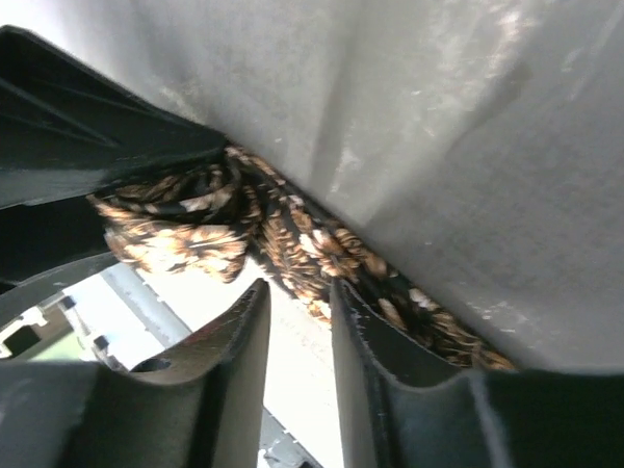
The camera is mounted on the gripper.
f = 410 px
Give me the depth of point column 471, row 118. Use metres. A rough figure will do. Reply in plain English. In this image, the depth of point column 471, row 118 is roughly 0.09 metres.
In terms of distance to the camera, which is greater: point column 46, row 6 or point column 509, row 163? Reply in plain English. Measured from the camera, the farther of point column 46, row 6 and point column 509, row 163 is point column 46, row 6.
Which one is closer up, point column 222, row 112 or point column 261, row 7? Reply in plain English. Comparing point column 222, row 112 with point column 261, row 7, the nearer to the camera is point column 261, row 7.
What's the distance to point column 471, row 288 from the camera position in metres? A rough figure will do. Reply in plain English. The camera's distance to point column 471, row 288 comes out to 0.11 metres.
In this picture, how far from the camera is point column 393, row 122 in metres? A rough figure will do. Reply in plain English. Point column 393, row 122 is at a depth of 0.10 metres.
